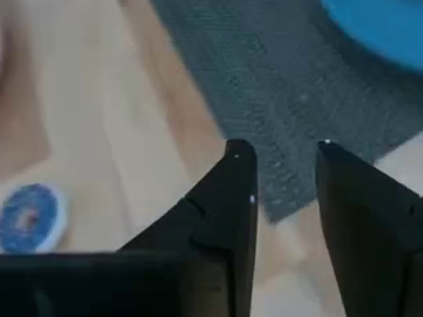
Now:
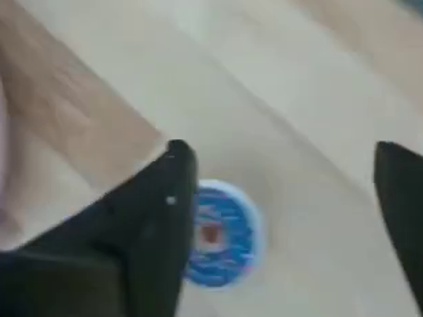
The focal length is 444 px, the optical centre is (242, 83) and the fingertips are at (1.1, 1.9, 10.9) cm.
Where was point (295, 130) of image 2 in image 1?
[119, 176]
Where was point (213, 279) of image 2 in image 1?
[10, 246]
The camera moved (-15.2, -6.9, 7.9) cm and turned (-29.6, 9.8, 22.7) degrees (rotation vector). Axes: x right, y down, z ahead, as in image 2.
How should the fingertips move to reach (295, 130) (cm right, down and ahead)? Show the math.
In image 1: (119, 176)
Lens distortion: small
Corrected for the turn = (119, 176) rotated by (29.6, -9.8, -22.7) degrees = (35, 5)
Parallax in x = 35 - 295 = -260 px
Pixels from centre = 35 - 242 = -207 px
Depth = (focal length * move right - pixels from centre * move ahead) / parallax = (444 * (-15.2) - (-207) * 7.9) / (-260) = (-6748.8 - (-1635.3)) / (-260) = -5113.5 / (-260) = 19.7 cm
Right of the camera = (x - centre x) * depth / focal length = (295 - 242) * 19.7 / 444 = 2.4 cm
Down from the camera = (y - centre y) * depth / focal length = (130 - 83) * 19.7 / 444 = 2.1 cm
From the fingertips = (right, down, depth) - fingertips = (2.4, 2.1, 19.7) - (1.1, 1.9, 10.9) = (1.3, 0.2, 8.8) cm
Would closing now pinch that exact spot? no
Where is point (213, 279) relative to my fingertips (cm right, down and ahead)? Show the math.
In image 1: (10, 246)
Lens distortion: small
Corrected for the turn = (10, 246) rotated by (29.6, -9.8, -22.7) degrees = (-27, 109)
Parallax in x = -27 - 213 = -240 px
Pixels from centre = -27 - 242 = -269 px
Depth = (focal length * move right - pixels from centre * move ahead) / parallax = (444 * (-15.2) - (-269) * 7.9) / (-240) = (-6748.8 - (-2125.1)) / (-240) = -4623.7 / (-240) = 19.3 cm
Right of the camera = (x - centre x) * depth / focal length = (213 - 242) * 19.3 / 444 = -1.3 cm
Down from the camera = (y - centre y) * depth / focal length = (279 - 83) * 19.3 / 444 = 8.5 cm
From the fingertips = (right, down, depth) - fingertips = (-1.3, 8.5, 19.3) - (1.1, 1.9, 10.9) = (-2.4, 6.6, 8.4) cm
Would closing now pinch that exact spot? no
